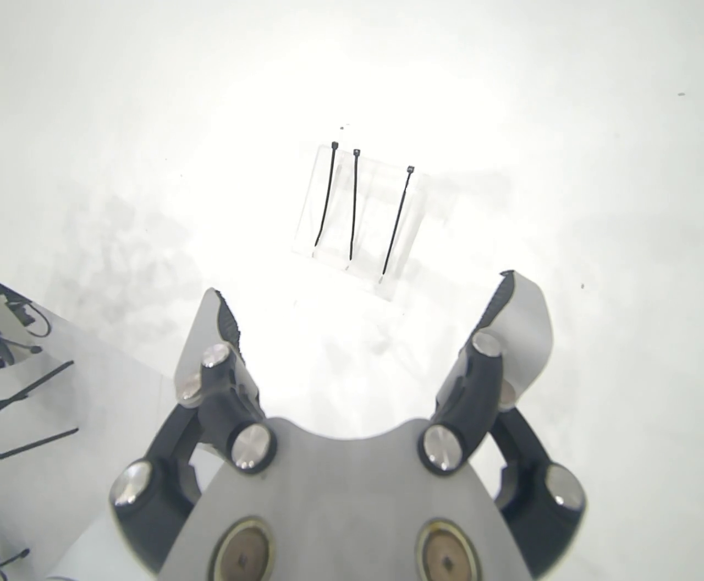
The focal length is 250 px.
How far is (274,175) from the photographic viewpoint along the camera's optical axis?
0.256m

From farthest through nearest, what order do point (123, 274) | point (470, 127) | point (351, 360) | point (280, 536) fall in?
point (123, 274), point (351, 360), point (470, 127), point (280, 536)

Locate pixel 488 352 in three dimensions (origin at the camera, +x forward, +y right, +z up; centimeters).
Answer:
(7.6, 3.7, -2.5)

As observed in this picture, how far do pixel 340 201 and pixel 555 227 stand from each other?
19.1 cm

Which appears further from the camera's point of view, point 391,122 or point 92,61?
point 92,61

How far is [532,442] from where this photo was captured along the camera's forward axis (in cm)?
7.5

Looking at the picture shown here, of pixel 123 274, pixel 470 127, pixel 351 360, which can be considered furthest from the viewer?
pixel 123 274

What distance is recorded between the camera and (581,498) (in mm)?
63

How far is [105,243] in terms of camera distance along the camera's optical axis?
0.334 m

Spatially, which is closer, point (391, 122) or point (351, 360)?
point (391, 122)

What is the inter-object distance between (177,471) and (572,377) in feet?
0.894

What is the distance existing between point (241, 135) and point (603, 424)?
0.433 metres

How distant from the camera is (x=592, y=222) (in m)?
0.195

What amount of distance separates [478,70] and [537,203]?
117 millimetres

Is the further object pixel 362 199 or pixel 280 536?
pixel 362 199

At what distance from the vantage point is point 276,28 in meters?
0.227

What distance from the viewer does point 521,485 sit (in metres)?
0.069

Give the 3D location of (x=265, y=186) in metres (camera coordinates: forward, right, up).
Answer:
(0.262, -0.113, 0.092)

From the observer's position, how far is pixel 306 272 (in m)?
0.267

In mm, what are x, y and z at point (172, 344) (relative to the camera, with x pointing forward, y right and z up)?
(340, -275, -100)

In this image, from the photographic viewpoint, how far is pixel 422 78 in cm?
20.6

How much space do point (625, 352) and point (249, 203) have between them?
37.7 centimetres

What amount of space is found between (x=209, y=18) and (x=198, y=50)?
0.098 feet
